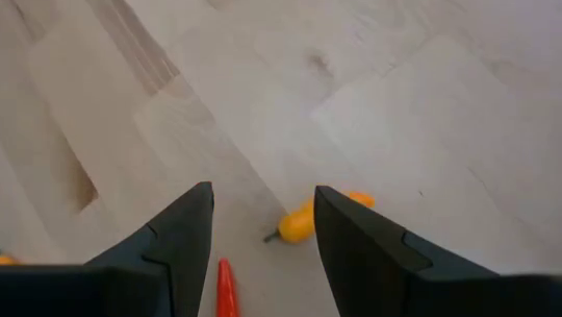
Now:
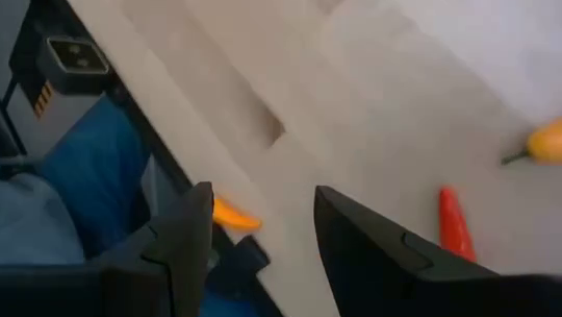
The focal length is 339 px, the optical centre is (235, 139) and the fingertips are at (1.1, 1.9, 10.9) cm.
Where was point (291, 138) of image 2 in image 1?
[101, 205]
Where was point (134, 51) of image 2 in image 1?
out of view
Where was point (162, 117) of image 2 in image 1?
out of view
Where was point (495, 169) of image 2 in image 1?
[260, 247]
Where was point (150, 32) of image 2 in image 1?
out of view
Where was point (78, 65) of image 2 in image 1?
out of view
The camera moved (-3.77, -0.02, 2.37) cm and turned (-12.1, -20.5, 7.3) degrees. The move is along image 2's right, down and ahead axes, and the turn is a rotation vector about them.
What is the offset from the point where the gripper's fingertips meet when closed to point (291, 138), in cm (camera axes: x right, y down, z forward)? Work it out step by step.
Same point in image 1: (101, 205)
Lens distortion: small
Without the rotation = (101, 205) rotated by (12.1, 20.5, -7.3) degrees = (234, 138)
Disparity in x = 234 - 291 = -57 px
Pixels from centre = 234 - 235 = -1 px
Depth = (focal length * move right - pixels from centre * move ahead) / disparity = (339 * (-3.77) - (-1) * 2.37) / (-57) = (-1278.03 - (-2.37)) / (-57) = -1275.66 / (-57) = 22.4 cm
Right of the camera = (x - centre x) * depth / focal length = (291 - 235) * 22.4 / 339 = 3.7 cm
Down from the camera = (y - centre y) * depth / focal length = (138 - 139) * 22.4 / 339 = -0.1 cm
Offset = (right, down, depth) - fingertips = (3.7, -0.1, 22.4) - (1.1, 1.9, 10.9) = (2.6, -2.0, 11.5) cm
If I closed now, would that point be between the fingertips? no
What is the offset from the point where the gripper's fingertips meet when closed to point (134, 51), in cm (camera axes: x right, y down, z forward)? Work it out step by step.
Same point in image 1: out of view, so can't triangulate
Estimated depth: about 29.7 cm
Right of the camera = (x - centre x) * depth / focal length = (134 - 235) * 29.7 / 339 = -8.8 cm
Down from the camera = (y - centre y) * depth / focal length = (51 - 139) * 29.7 / 339 = -7.7 cm
Offset = (right, down, depth) - fingertips = (-8.8, -7.7, 29.7) - (1.1, 1.9, 10.9) = (-9.9, -9.6, 18.8) cm
If I closed now, would that point be between the fingertips? no
